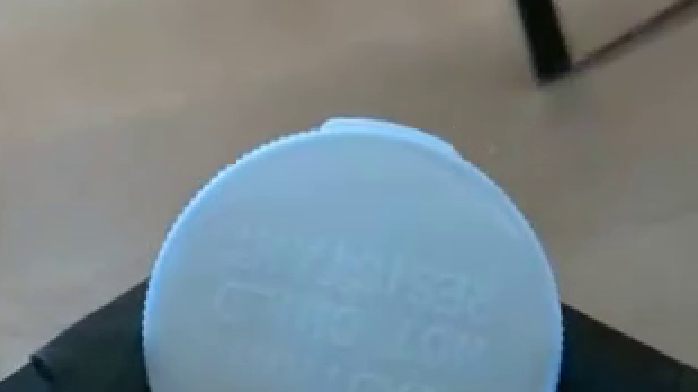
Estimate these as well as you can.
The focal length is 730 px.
The estimated depth of the spot at pixel 19,156 from the camera is 22cm.
A straight line from the spot at pixel 118,46 to the spot at pixel 377,361 would be 17cm long.
Of the spot at pixel 118,46 and the spot at pixel 377,361, the camera is farther from the spot at pixel 118,46.
